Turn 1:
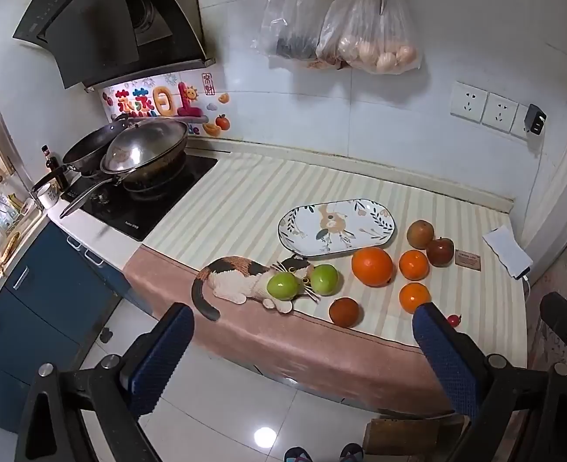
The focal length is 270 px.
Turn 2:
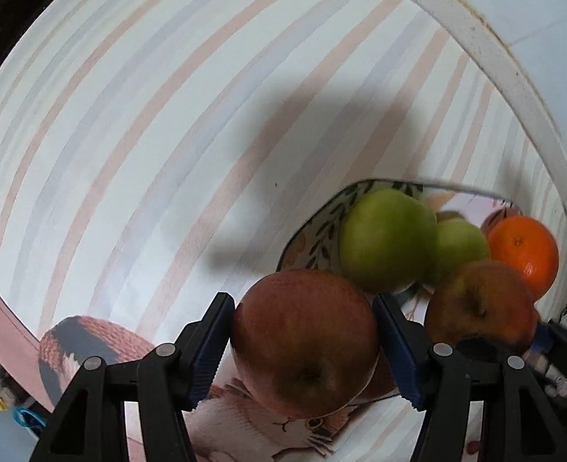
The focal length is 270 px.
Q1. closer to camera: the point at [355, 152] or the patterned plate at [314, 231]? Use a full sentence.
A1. Checking the point at [355, 152] against the patterned plate at [314, 231], the one with less depth is the patterned plate at [314, 231].

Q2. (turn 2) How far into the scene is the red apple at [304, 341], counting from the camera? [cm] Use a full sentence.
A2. Relative to the camera, the red apple at [304, 341] sits at a depth of 8.7 cm.

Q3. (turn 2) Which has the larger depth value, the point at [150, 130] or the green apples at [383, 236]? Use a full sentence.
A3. Of the point at [150, 130] and the green apples at [383, 236], the camera is farther from the point at [150, 130].

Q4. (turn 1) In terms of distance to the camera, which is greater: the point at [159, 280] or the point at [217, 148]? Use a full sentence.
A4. Of the point at [159, 280] and the point at [217, 148], the one with the larger depth is the point at [217, 148].

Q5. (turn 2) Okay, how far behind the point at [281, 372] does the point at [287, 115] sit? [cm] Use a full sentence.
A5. The camera's distance to the point at [287, 115] is greater than its distance to the point at [281, 372] by 8.2 cm.

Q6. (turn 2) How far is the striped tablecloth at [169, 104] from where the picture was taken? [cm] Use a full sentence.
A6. The depth at the striped tablecloth at [169, 104] is 15.5 cm.

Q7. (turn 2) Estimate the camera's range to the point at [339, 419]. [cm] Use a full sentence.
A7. The point at [339, 419] appears at a camera distance of 19.0 cm.

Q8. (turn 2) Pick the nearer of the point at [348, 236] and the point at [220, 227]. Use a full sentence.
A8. The point at [348, 236] and the point at [220, 227] differ in depth, and the closer of them is the point at [348, 236].

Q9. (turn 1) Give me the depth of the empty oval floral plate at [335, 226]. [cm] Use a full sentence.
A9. Relative to the camera, the empty oval floral plate at [335, 226] sits at a depth of 64.8 cm.

